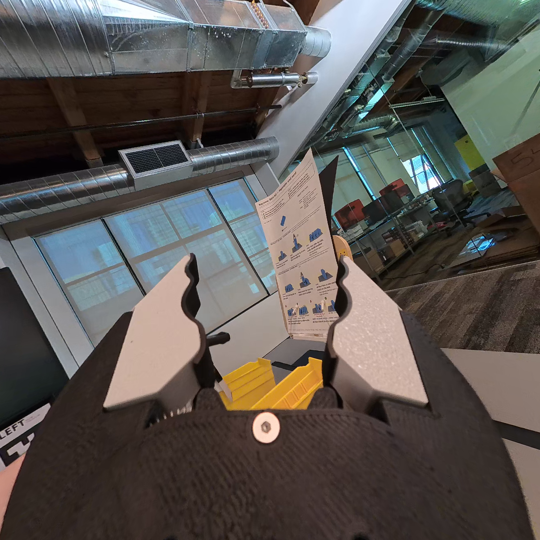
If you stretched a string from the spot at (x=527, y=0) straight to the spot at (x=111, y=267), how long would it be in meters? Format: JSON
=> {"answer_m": 7.55}
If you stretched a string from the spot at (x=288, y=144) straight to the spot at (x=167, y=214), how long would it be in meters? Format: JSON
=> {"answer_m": 2.07}
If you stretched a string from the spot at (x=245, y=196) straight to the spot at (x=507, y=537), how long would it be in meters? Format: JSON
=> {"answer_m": 4.21}
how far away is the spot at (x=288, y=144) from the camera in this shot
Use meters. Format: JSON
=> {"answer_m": 3.37}
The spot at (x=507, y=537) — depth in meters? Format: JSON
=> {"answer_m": 0.04}
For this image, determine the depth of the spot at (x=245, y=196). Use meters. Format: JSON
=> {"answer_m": 4.00}
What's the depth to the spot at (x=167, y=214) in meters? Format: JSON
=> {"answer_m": 3.35}
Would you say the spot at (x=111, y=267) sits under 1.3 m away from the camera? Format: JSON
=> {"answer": false}
